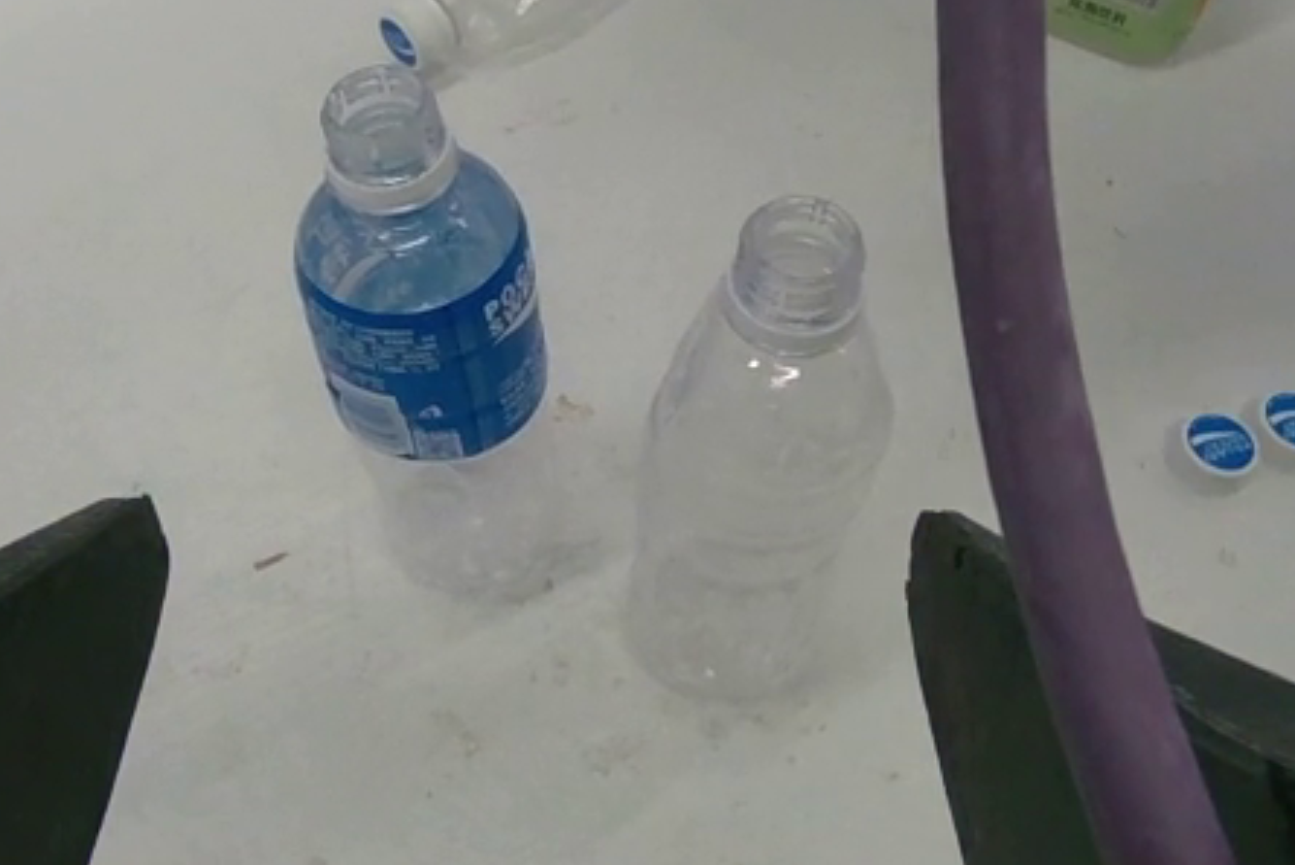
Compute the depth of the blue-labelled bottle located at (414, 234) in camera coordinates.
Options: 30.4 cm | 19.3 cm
30.4 cm
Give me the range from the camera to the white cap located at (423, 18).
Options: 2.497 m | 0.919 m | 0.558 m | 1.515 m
0.558 m
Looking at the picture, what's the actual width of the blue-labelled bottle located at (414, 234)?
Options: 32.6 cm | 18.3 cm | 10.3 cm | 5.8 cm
5.8 cm
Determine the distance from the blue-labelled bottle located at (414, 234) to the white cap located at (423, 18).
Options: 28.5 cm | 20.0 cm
28.5 cm
